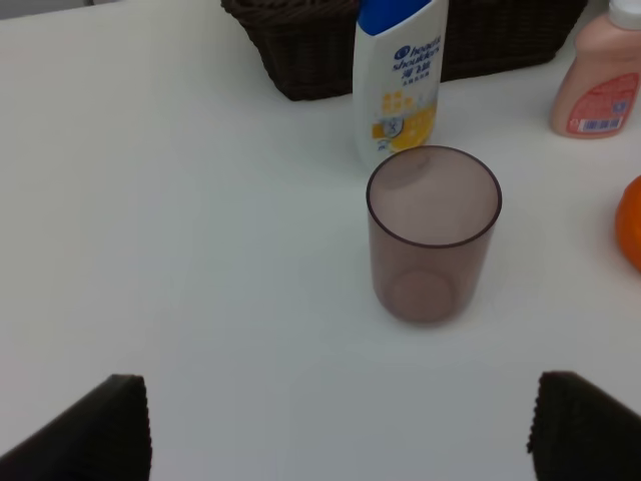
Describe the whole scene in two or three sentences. A translucent brownish-grey cup stands in front of a white Head & Shoulders bottle with a blue cap, with a dark woven basket behind them. On the right are a pinkish bottle and part of a round orange object. Two dark gripper tips show at the lower left and lower right edges.
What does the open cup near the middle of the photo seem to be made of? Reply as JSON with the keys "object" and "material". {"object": "cup", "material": "translucent plastic"}
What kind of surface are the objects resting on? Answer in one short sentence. They are resting on a plain, smooth white surface.
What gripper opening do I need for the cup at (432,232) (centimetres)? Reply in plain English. It measures about 6.7 centimetres.
